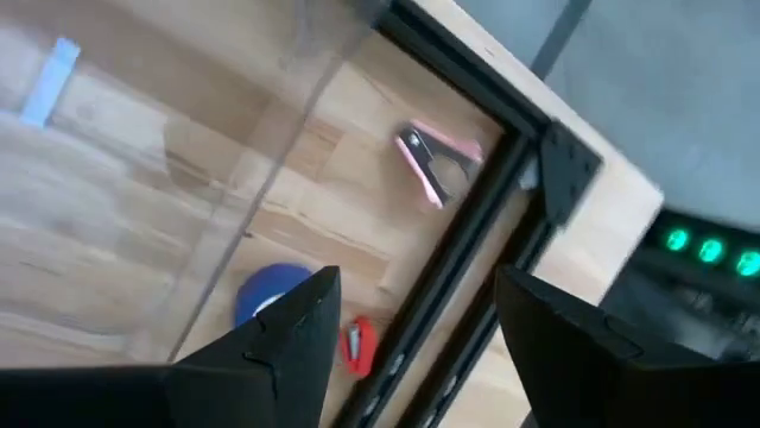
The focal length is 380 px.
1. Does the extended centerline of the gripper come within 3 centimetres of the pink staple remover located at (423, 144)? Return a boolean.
True
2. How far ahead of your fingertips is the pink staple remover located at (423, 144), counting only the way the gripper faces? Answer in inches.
Approximately 5.9 inches.
